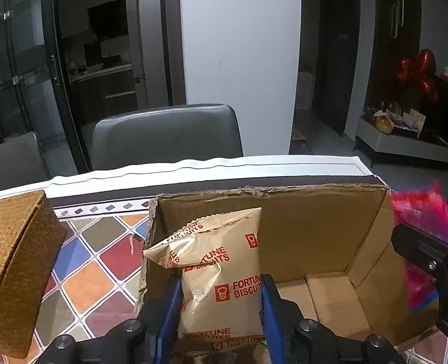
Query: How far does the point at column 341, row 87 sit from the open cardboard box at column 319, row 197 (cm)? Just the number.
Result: 291.2
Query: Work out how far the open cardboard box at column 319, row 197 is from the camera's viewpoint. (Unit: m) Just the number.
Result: 0.201
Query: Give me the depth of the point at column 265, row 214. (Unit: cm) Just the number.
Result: 20.4
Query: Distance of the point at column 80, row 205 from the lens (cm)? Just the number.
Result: 42.6
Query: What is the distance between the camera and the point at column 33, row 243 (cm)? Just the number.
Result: 25.5
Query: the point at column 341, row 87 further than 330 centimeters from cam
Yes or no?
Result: no
